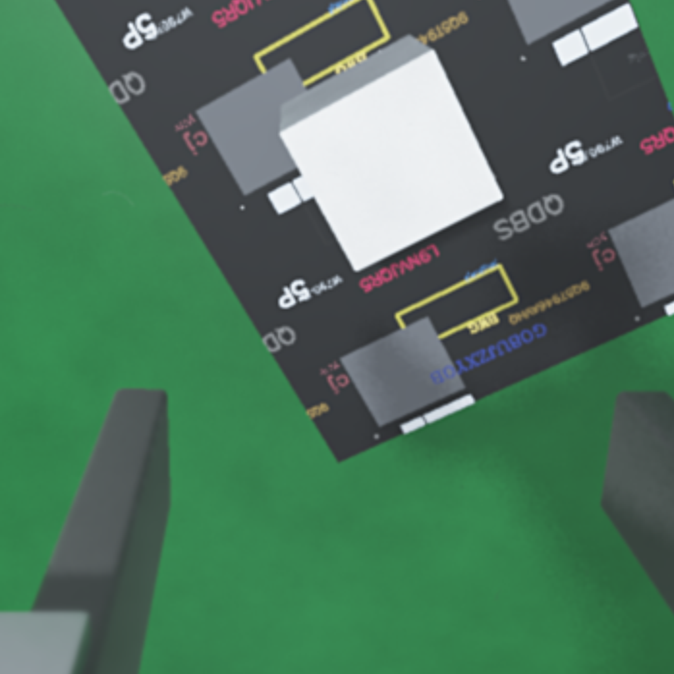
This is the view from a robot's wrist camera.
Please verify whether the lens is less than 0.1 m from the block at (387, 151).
no

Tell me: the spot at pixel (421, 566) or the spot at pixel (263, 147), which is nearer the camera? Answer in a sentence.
Out of the spot at pixel (421, 566) and the spot at pixel (263, 147), closest to the camera is the spot at pixel (263, 147).

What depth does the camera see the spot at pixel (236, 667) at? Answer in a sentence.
The range from the camera to the spot at pixel (236, 667) is 0.374 m.

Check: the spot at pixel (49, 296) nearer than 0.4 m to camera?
yes

